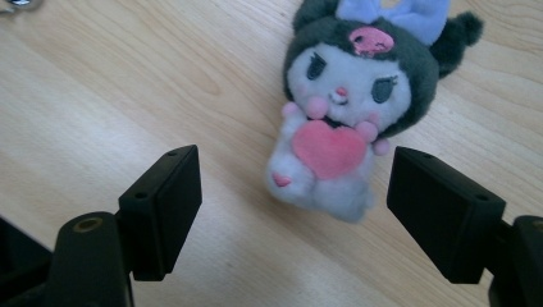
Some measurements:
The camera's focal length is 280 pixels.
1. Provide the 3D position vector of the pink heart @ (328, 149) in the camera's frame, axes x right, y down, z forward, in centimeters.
[2.4, -0.2, 11.8]
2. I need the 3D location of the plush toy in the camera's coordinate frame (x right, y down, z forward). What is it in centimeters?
[4.4, -4.4, 12.2]
